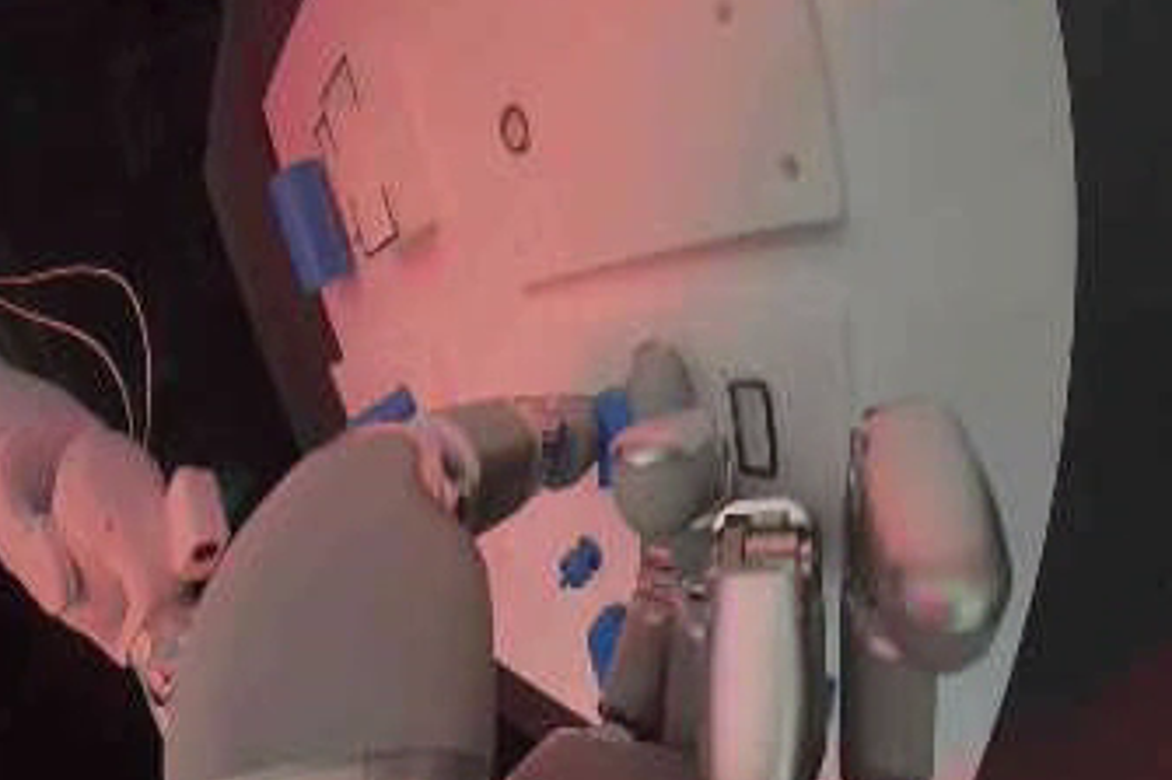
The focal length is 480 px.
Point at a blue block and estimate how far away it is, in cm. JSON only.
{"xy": [306, 208], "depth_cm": 21.4}
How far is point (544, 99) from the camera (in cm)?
11.7
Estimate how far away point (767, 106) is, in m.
0.084
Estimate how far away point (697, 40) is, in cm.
8.6
